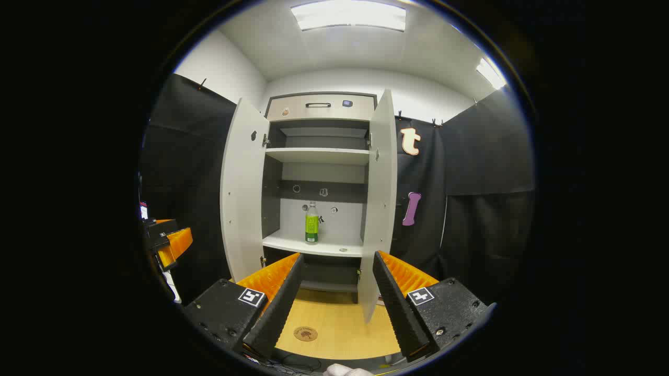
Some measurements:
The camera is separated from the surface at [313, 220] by 0.78 m.
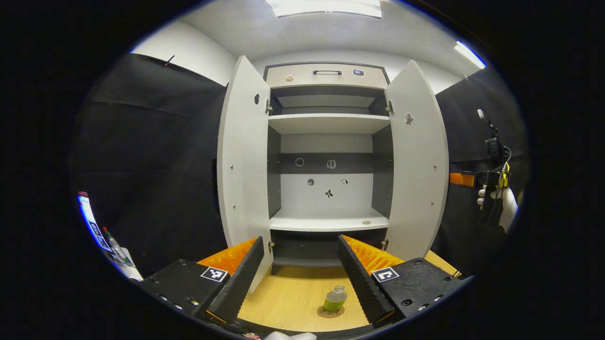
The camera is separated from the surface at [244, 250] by 0.12 m.
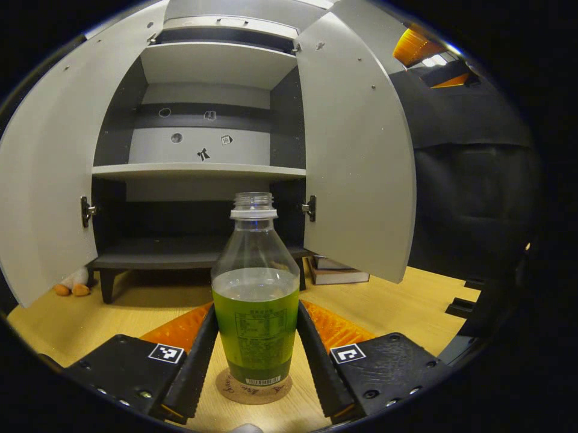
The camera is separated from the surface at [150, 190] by 0.46 m.
